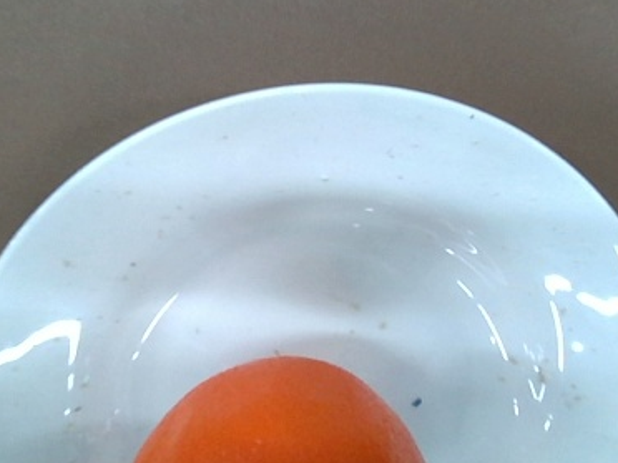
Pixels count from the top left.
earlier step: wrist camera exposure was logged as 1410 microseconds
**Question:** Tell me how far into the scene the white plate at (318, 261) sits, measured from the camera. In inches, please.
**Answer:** ~8.5 in

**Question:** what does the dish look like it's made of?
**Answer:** it looks like glossy glazed ceramic.

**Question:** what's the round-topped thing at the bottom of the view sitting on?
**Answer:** a white plate

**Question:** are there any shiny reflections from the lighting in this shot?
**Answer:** yes, several bright glare spots

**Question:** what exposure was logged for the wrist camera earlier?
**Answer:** 1410 microseconds

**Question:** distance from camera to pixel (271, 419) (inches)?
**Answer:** ~5.5 in

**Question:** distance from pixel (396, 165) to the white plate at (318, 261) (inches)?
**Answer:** ~1.8 in

